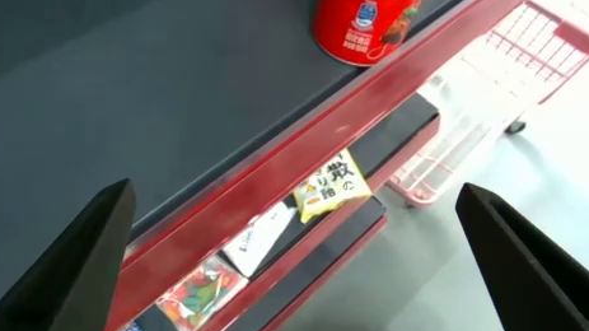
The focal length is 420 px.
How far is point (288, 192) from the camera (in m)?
0.283
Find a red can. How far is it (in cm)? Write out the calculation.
Pixel: (368, 5)
Endpoints: (314, 22), (408, 22)
Size in pixels = 408 - 314 = 94 px
Physical size: about 6.0 cm
Depth = focal length * physical size / size in pixels = 420 * 6.0 / 94 = 26.8 cm
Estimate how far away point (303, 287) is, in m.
1.035
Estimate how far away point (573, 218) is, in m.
1.379
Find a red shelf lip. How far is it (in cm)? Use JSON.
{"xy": [194, 232], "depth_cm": 24.3}
